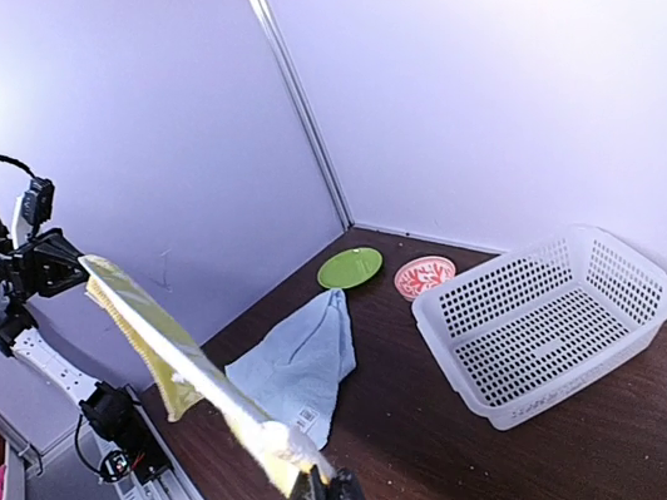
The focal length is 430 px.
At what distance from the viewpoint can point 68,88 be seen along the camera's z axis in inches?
26.74

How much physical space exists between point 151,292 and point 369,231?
1.863 ft

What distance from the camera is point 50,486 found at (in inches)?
25.16

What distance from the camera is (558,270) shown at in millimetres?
660

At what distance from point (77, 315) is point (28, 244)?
0.412 meters

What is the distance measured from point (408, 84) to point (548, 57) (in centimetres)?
30.5

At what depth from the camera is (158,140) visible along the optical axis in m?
0.834

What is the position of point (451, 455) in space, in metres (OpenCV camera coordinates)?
(0.159, 0.271, 0.504)

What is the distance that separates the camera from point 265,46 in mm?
964

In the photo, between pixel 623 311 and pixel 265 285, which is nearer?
pixel 623 311

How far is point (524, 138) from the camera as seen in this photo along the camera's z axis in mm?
682

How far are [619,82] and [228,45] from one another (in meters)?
0.812

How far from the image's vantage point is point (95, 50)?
698 millimetres

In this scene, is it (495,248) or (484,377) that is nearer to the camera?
(484,377)

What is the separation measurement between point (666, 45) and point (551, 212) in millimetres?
374

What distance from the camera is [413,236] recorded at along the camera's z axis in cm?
102.1

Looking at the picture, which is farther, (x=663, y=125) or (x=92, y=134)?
(x=92, y=134)

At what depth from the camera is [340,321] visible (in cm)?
80.1

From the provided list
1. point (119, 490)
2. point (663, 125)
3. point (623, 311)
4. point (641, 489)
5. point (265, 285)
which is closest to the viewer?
point (641, 489)

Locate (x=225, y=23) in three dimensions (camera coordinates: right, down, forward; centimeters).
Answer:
(-25.0, -53.3, 87.8)

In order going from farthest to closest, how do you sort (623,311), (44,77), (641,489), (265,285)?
1. (265,285)
2. (44,77)
3. (623,311)
4. (641,489)

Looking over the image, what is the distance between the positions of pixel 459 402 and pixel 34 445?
88.2 cm

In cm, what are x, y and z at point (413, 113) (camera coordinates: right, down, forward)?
(16.5, -28.1, 83.8)
